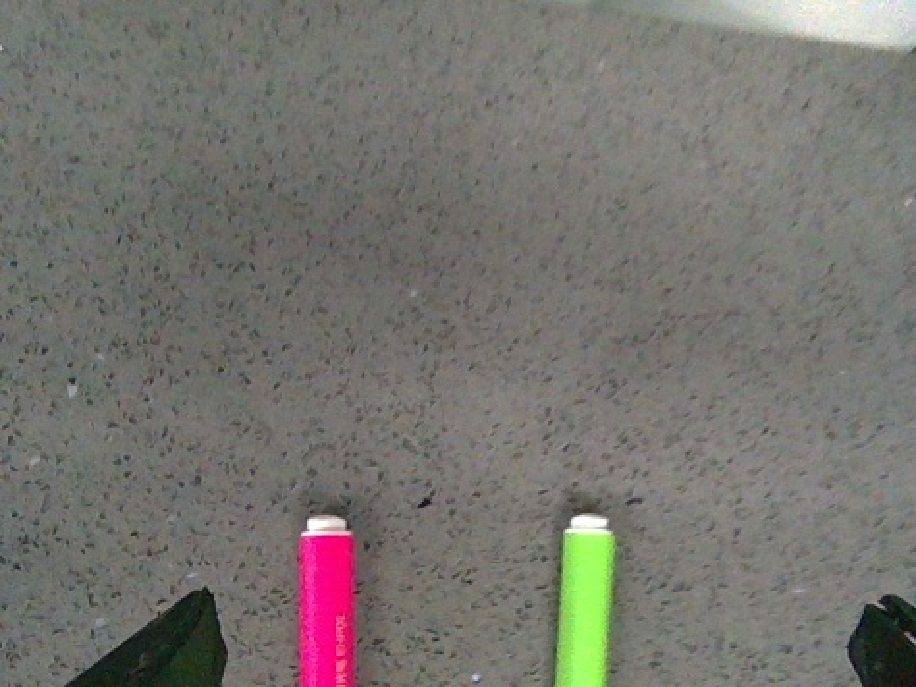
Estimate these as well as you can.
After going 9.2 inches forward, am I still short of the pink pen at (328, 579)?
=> no
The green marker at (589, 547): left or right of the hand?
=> right
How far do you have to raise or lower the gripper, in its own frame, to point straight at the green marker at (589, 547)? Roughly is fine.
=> 3 inches down
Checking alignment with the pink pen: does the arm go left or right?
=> left
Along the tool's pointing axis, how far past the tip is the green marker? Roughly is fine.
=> 4 inches
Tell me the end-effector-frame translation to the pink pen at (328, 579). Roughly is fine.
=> 2 inches left, then 3 inches down, then 4 inches forward
